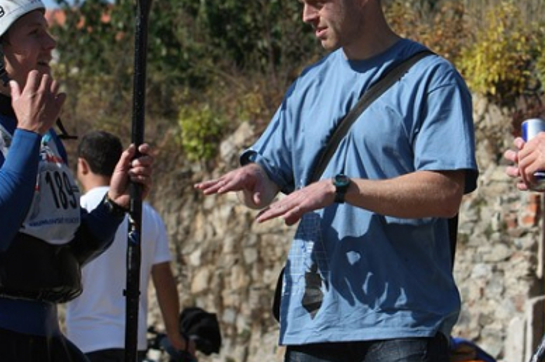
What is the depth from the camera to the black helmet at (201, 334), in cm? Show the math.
Opposite edges: (201, 307), (201, 354)
Physical size across the line of sight ~ 28.1 cm
Apparent size = 354 - 307 = 47 px
Focal length ~ 1700 px
Depth = focal length * physical size / apparent size = 1700 * 28.1 / 47 = 1016.4 cm
